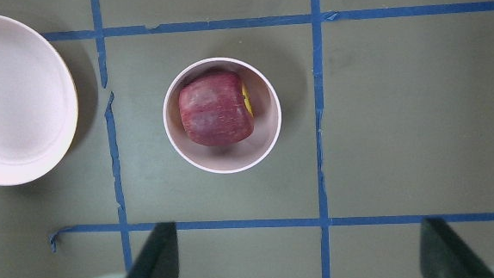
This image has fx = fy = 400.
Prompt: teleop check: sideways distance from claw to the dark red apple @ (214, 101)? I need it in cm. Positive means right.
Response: -6.4

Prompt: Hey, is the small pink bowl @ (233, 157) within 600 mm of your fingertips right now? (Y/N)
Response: Y

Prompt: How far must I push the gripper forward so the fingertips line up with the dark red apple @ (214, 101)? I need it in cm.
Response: 22.9

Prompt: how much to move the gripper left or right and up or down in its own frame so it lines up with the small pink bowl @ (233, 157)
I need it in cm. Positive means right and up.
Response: -5.0, -4.8

